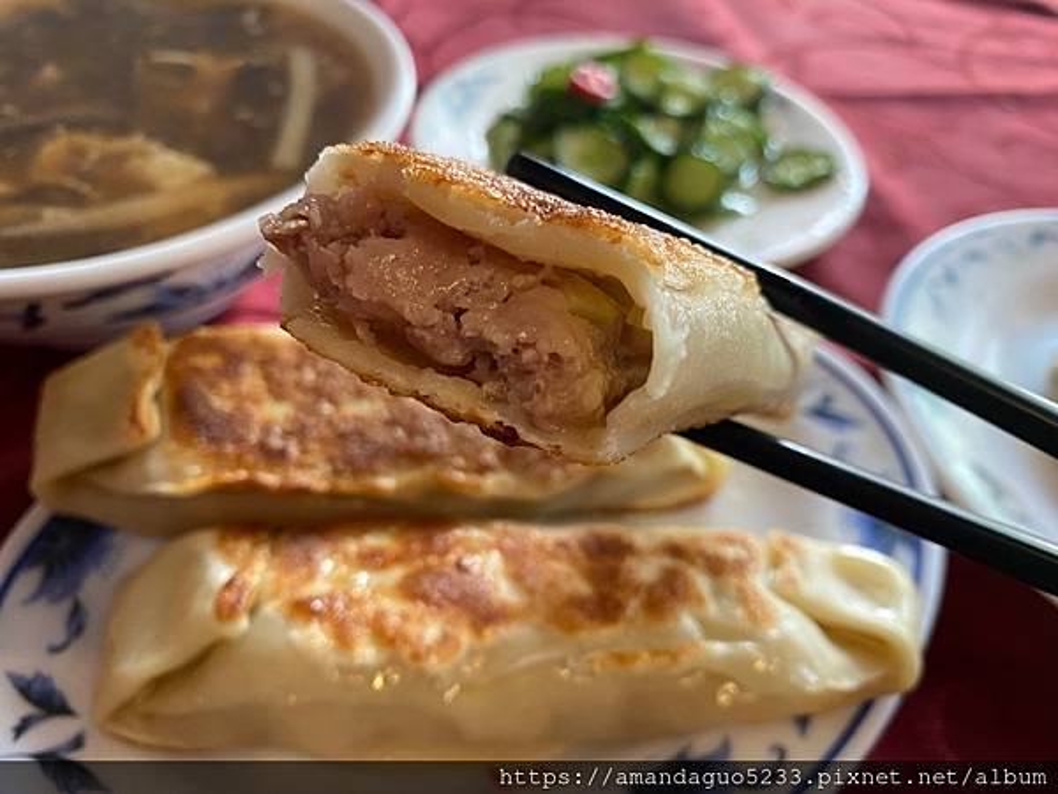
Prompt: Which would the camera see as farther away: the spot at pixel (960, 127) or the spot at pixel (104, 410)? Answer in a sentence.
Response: The spot at pixel (960, 127) is more distant.

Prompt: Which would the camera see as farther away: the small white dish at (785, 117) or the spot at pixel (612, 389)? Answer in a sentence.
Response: The small white dish at (785, 117) is more distant.

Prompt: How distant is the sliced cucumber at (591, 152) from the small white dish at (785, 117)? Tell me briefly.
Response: About 7.9 cm apart.

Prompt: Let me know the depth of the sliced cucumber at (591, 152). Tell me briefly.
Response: 55.4 cm from the camera.

